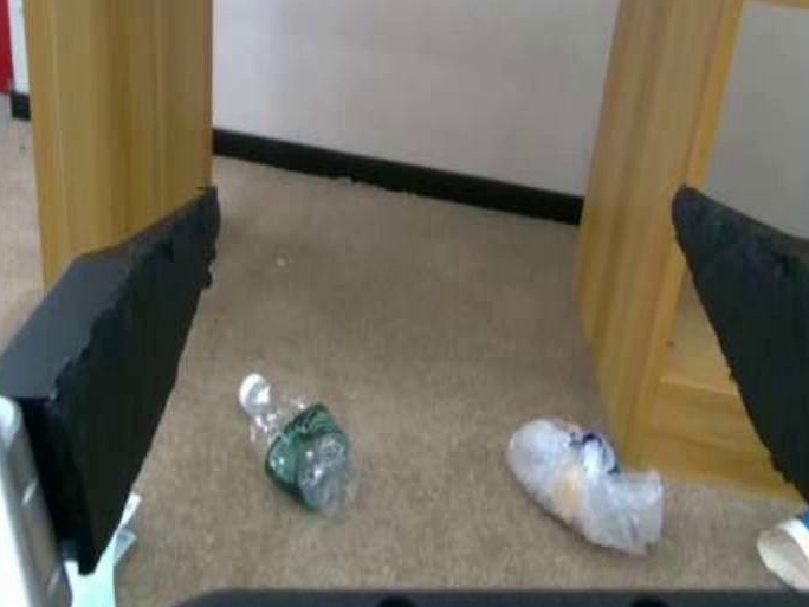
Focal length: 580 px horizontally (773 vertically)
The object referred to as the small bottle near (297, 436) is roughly 15.4 cm long.
